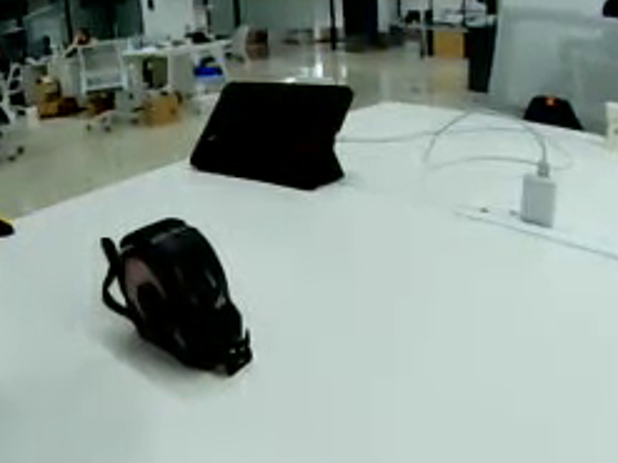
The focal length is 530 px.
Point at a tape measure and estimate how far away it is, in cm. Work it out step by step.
Pixel: (178, 289)
Edges: (141, 228), (196, 368)
Apparent span = sqrt((196 - 141)^2 + (368 - 228)^2) = 150 px
True span ≈ 9.7 cm
Depth = focal length * true span / apparent span = 530 * 9.7 / 150 = 34.3 cm
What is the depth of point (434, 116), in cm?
99.9
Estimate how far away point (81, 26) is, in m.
5.09
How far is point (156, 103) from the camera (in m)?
4.58
